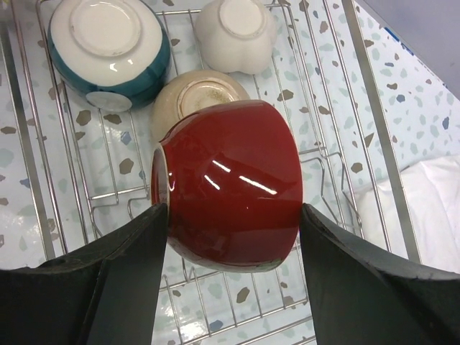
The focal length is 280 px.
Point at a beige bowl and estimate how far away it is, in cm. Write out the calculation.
Position in the image: (195, 90)
Edge pixels: (150, 116), (232, 78)
Apparent size = √((232 - 150)² + (116 - 78)²) = 90 px
Real size ≈ 8.6 cm
Distance from the camera = focal length × real size / apparent size = 280 × 8.6 / 90 = 26.8 cm
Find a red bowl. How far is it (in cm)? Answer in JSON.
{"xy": [227, 175], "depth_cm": 14.0}
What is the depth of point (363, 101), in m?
0.404
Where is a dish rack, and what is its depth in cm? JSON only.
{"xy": [90, 139], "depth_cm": 31.2}
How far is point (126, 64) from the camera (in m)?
0.248
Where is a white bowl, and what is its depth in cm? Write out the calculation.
Position in the image: (235, 29)
Edge pixels: (197, 37), (276, 37)
Apparent size = 276 - 197 = 79 px
Real size ≈ 9.0 cm
Distance from the camera = focal length × real size / apparent size = 280 × 9.0 / 79 = 31.9 cm
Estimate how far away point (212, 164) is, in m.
0.142
